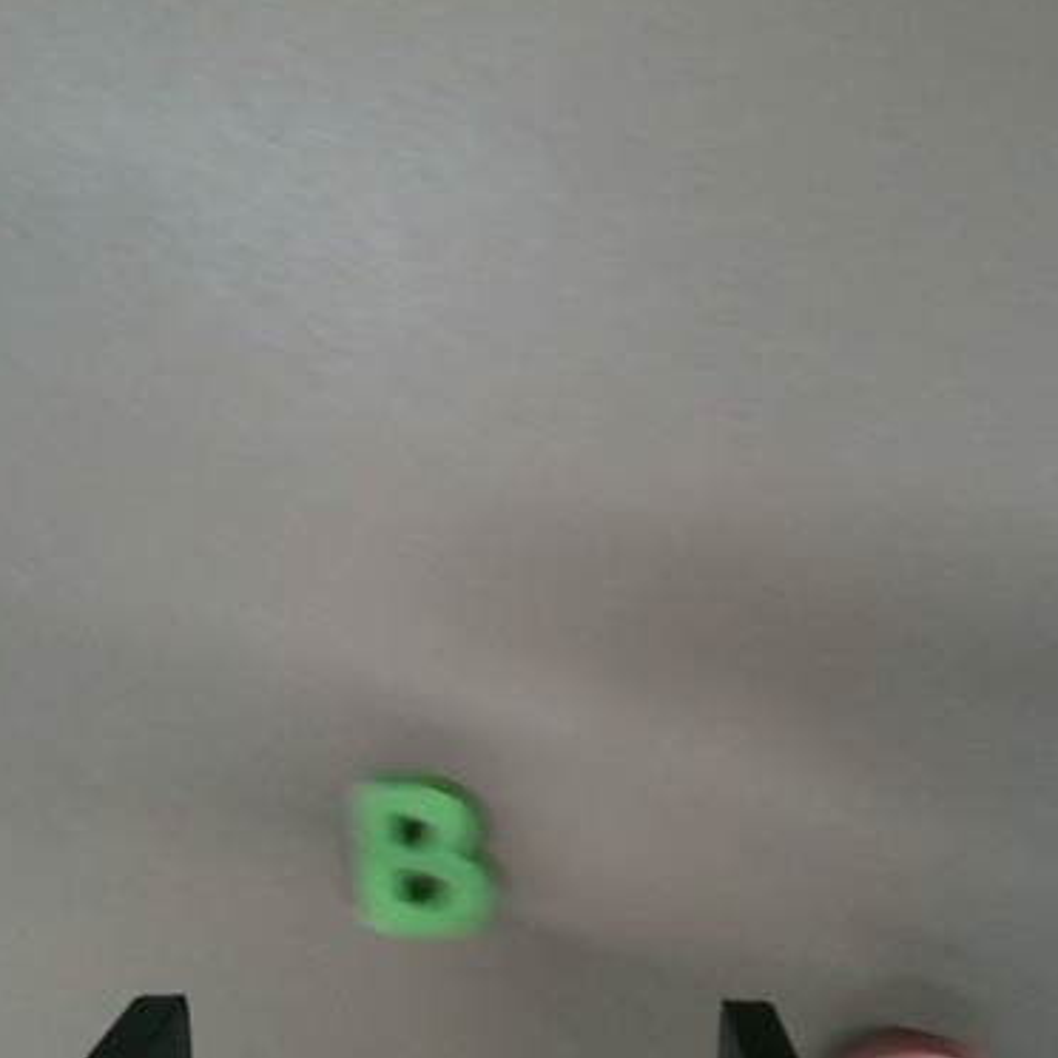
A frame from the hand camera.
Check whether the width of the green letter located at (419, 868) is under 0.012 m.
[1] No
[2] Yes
1

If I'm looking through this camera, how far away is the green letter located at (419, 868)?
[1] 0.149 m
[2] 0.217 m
2

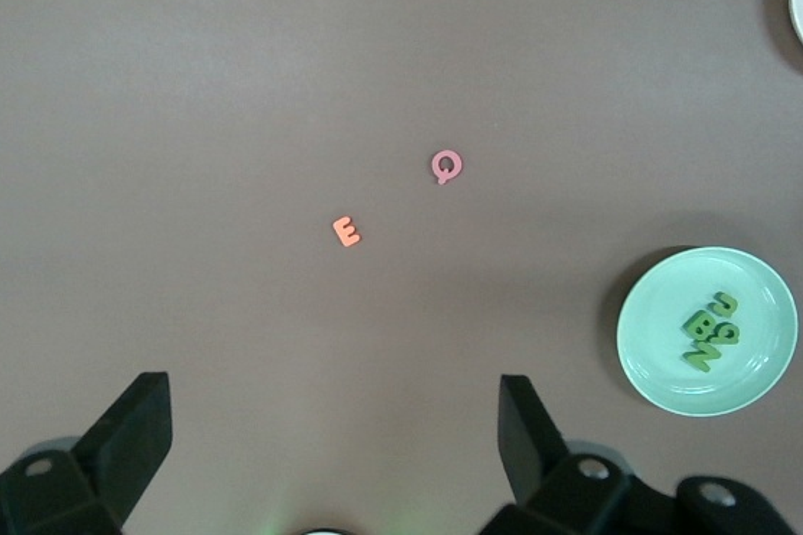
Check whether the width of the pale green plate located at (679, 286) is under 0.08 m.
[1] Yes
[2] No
2

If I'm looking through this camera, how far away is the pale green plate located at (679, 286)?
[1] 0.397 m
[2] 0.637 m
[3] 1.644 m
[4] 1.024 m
2

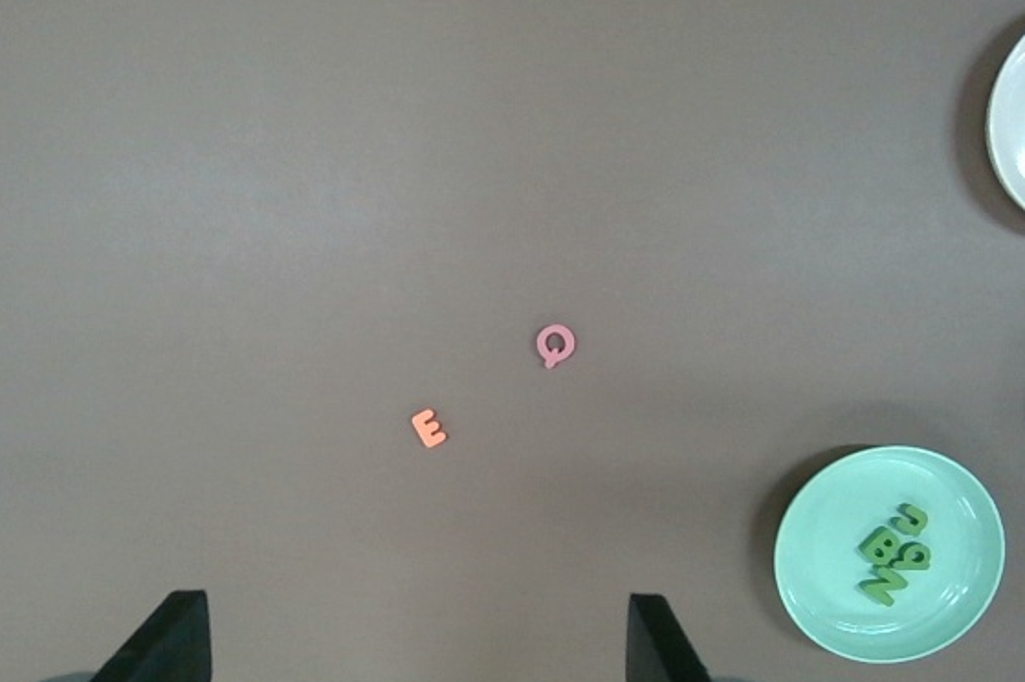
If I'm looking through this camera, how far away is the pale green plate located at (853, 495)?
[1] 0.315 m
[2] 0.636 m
2

